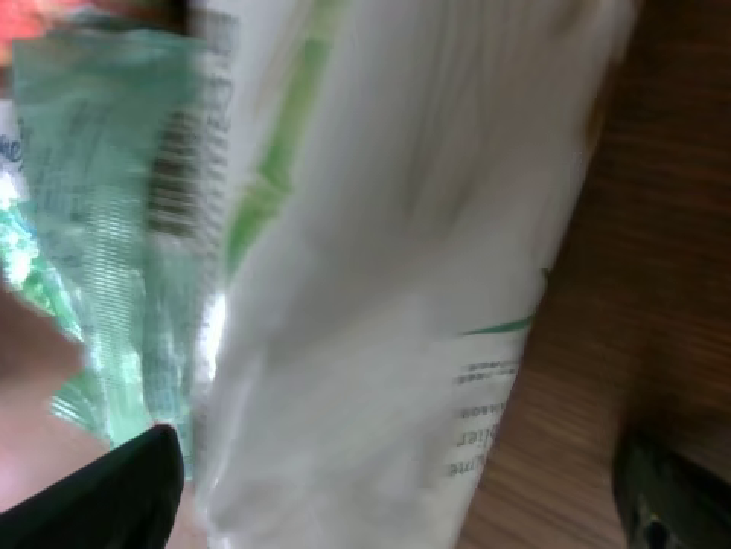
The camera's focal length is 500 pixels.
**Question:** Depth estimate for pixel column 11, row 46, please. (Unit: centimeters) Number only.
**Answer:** 12.0

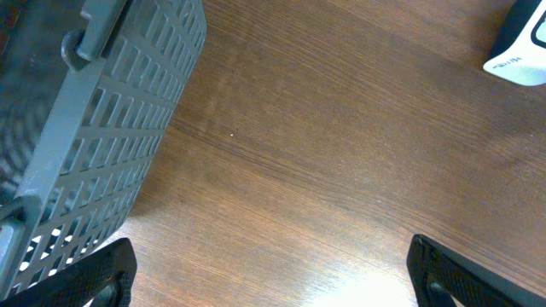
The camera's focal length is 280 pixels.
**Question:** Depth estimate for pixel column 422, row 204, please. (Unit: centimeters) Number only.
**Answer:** 42.9

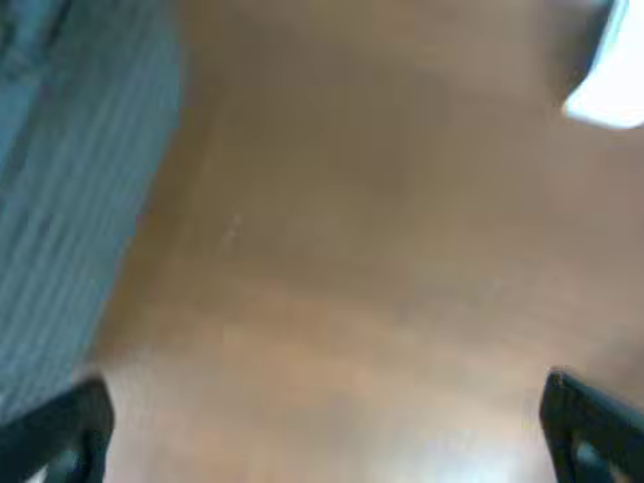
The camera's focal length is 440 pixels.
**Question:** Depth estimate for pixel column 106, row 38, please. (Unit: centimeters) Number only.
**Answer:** 24.3

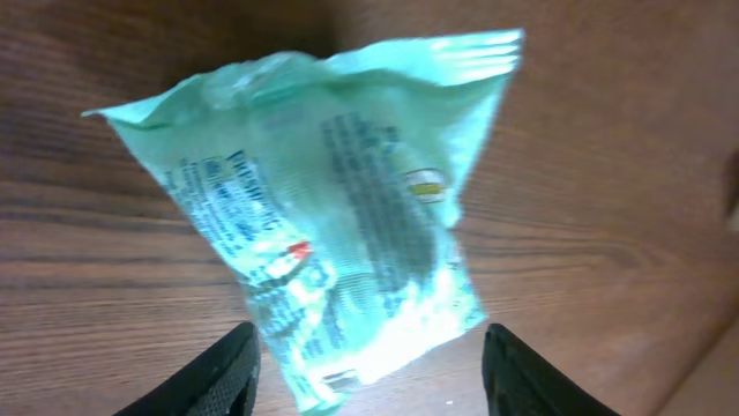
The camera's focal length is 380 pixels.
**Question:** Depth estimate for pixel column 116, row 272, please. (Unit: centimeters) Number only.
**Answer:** 10.6

